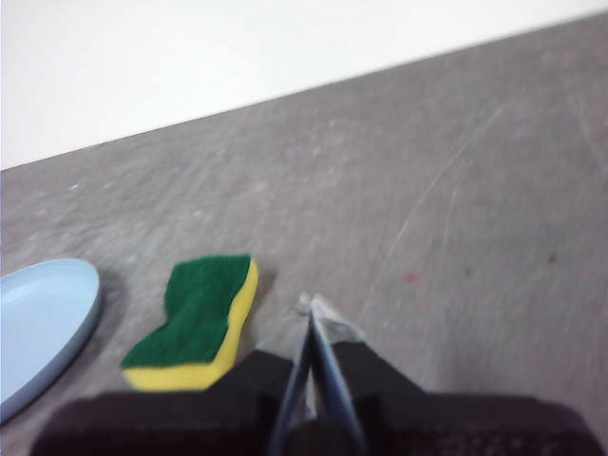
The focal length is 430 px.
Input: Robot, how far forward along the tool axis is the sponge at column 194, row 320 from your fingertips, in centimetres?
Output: 13 centimetres
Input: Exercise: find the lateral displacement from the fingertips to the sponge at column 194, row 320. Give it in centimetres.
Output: left 8 centimetres
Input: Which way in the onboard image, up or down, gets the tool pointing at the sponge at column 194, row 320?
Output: down
